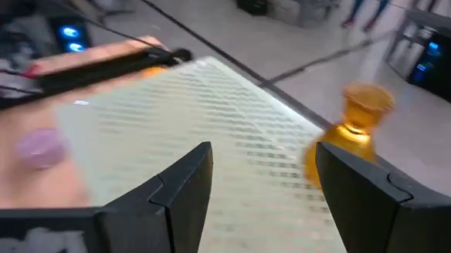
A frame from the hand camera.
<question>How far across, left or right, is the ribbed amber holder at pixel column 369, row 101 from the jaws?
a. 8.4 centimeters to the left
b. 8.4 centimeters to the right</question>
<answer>b</answer>
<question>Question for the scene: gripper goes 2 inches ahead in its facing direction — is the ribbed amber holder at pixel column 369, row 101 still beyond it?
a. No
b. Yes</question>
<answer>b</answer>
